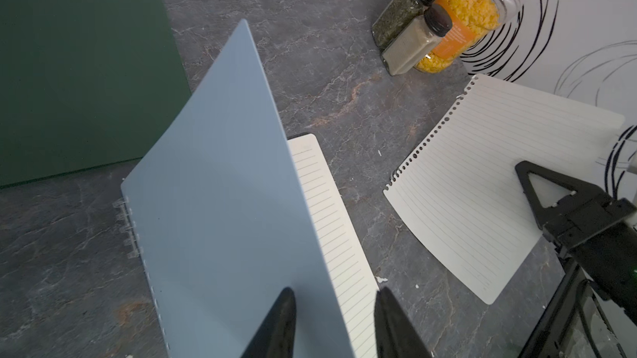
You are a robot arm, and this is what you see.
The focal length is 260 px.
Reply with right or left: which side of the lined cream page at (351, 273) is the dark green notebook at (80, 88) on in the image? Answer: left
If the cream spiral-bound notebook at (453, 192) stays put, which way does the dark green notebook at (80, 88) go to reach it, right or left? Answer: right
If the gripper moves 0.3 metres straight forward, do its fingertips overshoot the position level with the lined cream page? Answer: yes
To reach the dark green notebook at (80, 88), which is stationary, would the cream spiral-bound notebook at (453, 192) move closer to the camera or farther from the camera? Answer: closer
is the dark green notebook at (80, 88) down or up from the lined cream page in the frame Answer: up
